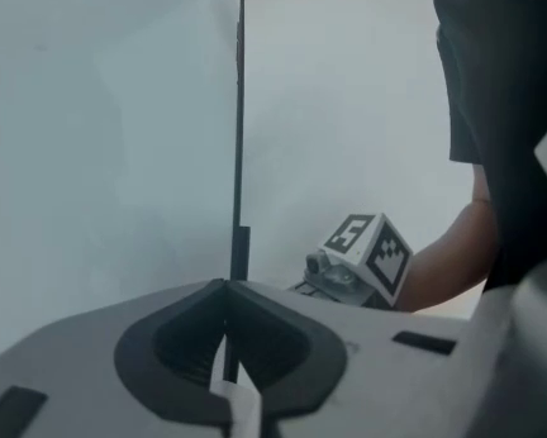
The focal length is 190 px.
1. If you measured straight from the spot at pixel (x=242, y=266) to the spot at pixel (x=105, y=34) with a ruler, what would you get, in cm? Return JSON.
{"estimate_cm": 31.9}
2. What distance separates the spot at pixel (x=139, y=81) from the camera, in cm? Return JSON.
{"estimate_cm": 9.1}
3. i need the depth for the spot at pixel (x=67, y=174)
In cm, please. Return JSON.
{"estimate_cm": 5.8}
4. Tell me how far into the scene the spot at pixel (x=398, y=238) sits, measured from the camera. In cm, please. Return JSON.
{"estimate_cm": 18.3}
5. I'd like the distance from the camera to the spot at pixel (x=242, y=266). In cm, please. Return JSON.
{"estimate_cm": 30.4}
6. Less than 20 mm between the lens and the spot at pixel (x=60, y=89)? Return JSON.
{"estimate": false}
